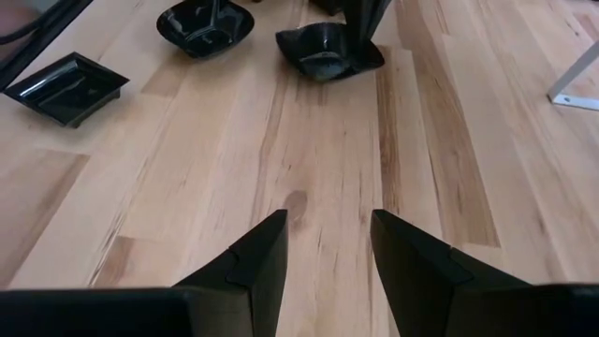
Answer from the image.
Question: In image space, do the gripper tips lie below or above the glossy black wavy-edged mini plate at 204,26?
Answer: below

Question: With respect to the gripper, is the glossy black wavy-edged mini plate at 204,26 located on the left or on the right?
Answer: left

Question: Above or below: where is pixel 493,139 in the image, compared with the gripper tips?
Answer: above

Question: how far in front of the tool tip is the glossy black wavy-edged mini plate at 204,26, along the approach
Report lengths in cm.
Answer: 25.2 cm

